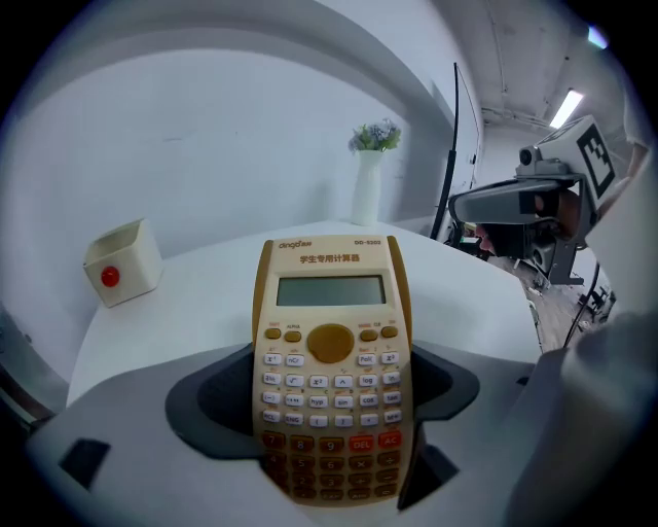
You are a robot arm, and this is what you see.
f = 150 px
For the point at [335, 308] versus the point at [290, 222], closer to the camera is the point at [335, 308].
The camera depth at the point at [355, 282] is 8.2 centimeters.
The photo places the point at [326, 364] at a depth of 6.5 centimeters.
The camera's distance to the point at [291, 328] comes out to 7.4 centimeters.
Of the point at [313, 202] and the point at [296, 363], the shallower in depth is the point at [296, 363].
